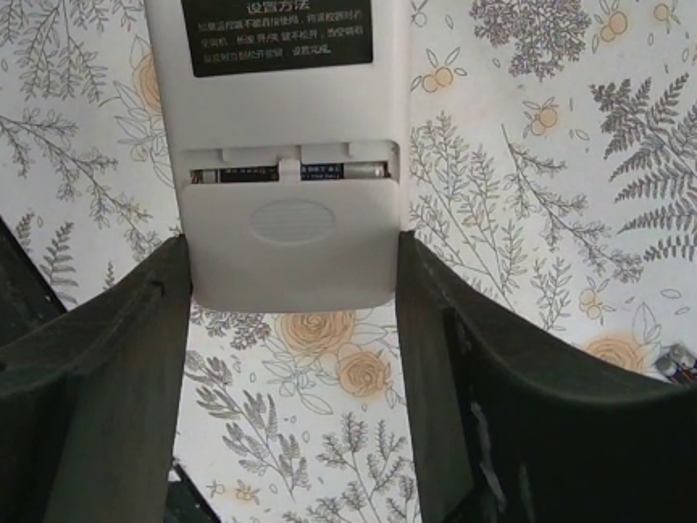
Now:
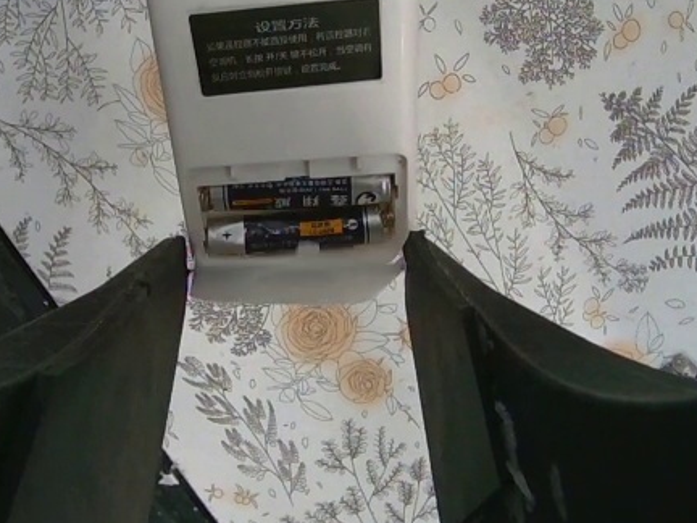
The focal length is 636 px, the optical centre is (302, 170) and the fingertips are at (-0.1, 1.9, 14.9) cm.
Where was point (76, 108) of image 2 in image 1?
[77, 105]
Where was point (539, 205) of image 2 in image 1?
[533, 196]
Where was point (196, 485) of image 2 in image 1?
[197, 481]
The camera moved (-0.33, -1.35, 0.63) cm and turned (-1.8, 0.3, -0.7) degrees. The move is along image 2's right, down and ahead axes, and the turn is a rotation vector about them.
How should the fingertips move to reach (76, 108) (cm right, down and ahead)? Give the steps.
Same point in image 1: (77, 105)
Lens distortion: small
With the camera's turn undone = (77, 105) rotated by (1.8, -0.3, 0.7) degrees = (73, 82)
Parallax in y = 82 - 108 = -26 px
Pixels from centre = 82 - 170 = -88 px
Depth = (focal length · move down - pixels from centre · move ahead) / parallax = (636 · (-1.35) - (-88) · 0.63) / (-26) = (-858.6 - (-55.44)) / (-26) = -803.16 / (-26) = 30.9 cm
Right of the camera = (x - centre x) · depth / focal length = (76 - 302) · 30.9 / 636 = -11.0 cm
Down from the camera = (y - centre y) · depth / focal length = (108 - 170) · 30.9 / 636 = -3.0 cm
Offset = (right, down, depth) - fingertips = (-11.0, -3.0, 30.9) - (-0.1, 1.9, 14.9) = (-10.9, -4.9, 16.0) cm
Is that point where the fingertips would close? no
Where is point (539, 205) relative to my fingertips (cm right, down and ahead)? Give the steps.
Same point in image 1: (533, 196)
Lens distortion: small
With the camera's turn undone = (533, 196) rotated by (1.8, -0.3, 0.7) degrees = (529, 179)
Parallax in y = 179 - 205 = -26 px
Pixels from centre = 179 - 170 = 9 px
Depth = (focal length · move down - pixels from centre · move ahead) / parallax = (636 · (-1.35) - 9 · 0.63) / (-26) = (-858.6 - 5.67) / (-26) = -864.27 / (-26) = 33.2 cm
Right of the camera = (x - centre x) · depth / focal length = (539 - 302) · 33.2 / 636 = 12.4 cm
Down from the camera = (y - centre y) · depth / focal length = (205 - 170) · 33.2 / 636 = 1.8 cm
Offset = (right, down, depth) - fingertips = (12.4, 1.8, 33.2) - (-0.1, 1.9, 14.9) = (12.5, -0.1, 18.3) cm
Is that point where the fingertips would close? no
